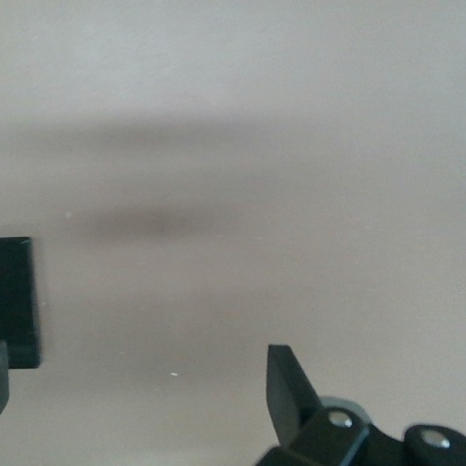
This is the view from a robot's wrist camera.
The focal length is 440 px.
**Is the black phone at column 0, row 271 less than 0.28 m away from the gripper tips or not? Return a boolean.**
False

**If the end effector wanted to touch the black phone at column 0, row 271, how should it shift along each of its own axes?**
Left by 0.176 m, then down by 0.064 m, then forward by 0.322 m

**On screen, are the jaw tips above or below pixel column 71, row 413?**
Above

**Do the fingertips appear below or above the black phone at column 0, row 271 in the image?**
Below

